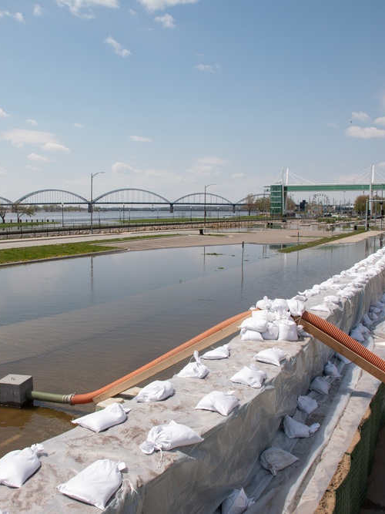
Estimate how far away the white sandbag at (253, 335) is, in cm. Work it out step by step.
Opposite edges: (240, 335), (262, 335)
Real span: about 33.1 cm
Span in pixels = 262 - 240 = 22 px
Focal length: about 470 px
Depth = focal length * real span / span in pixels = 470 * 33.1 / 22 = 707.1 cm
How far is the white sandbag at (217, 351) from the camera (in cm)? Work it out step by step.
Opposite edges: (201, 358), (229, 347)
Real span: about 42.0 cm
Span in pixels = sqrt((229 - 201)^2 + (358 - 347)^2) = 30 px
Depth = focal length * real span / span in pixels = 470 * 42.0 / 30 = 658.0 cm
